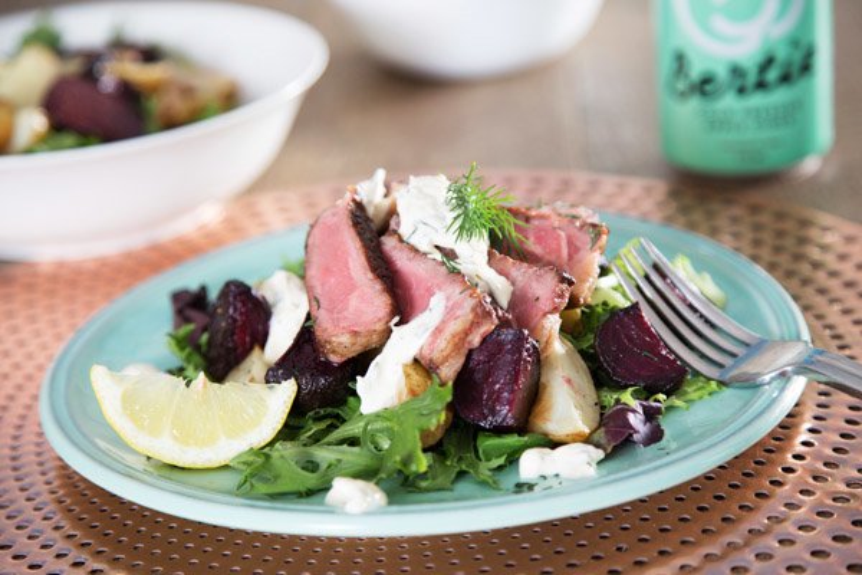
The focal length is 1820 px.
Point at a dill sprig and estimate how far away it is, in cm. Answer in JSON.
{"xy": [482, 210], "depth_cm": 61.8}
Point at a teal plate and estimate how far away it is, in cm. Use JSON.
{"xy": [402, 513], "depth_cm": 53.3}
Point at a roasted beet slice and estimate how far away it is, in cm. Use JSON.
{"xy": [499, 381], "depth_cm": 57.8}
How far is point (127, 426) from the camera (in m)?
0.601
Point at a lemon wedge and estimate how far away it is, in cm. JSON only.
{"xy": [190, 414], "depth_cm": 59.8}
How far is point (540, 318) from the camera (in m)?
0.602
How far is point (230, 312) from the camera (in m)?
0.650
